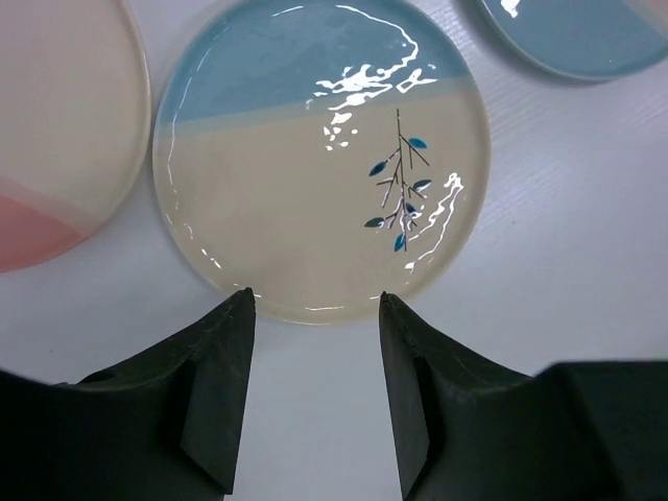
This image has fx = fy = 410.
As for pixel x=484, y=73 and pixel x=638, y=332, the farther away is pixel x=638, y=332.
From where the picture was taken, the blue-part plate seen at x=324, y=157 is about 256 mm away.
Depth comparison of pixel x=25, y=432 and pixel x=196, y=136: the farther is pixel x=196, y=136.
The pink plate seen at x=51, y=137 appears at a camera distance of 226 mm.
Pixel x=542, y=118 is more remote from the camera than pixel x=16, y=174 by 50 mm.
Pixel x=423, y=48 appears at a camera distance of 249 mm.
The blue-part plate seen at x=324, y=157 lies at a distance from the pink plate seen at x=51, y=137 of about 154 mm.
